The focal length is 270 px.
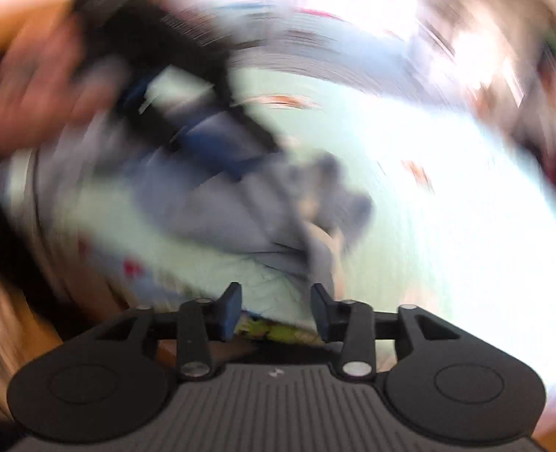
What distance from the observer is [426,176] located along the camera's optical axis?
1.444 feet

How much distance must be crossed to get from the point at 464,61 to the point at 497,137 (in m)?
1.486

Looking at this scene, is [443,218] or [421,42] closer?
[443,218]

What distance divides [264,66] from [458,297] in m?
1.108

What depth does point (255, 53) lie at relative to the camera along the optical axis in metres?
1.390

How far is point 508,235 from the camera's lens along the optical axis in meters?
0.339

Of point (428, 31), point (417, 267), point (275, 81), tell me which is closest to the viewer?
point (417, 267)

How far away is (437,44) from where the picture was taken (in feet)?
5.495

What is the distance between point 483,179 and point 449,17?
2.521 metres

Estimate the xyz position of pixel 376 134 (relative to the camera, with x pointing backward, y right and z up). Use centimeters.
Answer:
(-55.7, 21.6, 20.0)

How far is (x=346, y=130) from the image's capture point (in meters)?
0.546

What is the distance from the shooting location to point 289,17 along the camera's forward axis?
1.905m

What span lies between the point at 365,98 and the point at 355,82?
0.285m

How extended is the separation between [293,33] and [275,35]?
0.165 meters

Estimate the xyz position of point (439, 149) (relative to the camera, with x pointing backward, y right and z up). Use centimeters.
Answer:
(-56.8, 39.1, 18.5)

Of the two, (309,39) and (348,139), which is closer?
(348,139)

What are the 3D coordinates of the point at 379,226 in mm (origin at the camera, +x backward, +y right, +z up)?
(-316, 122, -1)

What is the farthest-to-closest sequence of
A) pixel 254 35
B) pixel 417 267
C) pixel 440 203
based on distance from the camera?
pixel 254 35
pixel 440 203
pixel 417 267

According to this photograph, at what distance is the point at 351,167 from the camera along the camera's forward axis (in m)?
0.418

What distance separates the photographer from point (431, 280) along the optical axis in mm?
258

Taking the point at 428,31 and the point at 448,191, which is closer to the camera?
the point at 448,191

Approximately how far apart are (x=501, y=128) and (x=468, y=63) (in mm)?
744

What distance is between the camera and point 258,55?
1321 mm
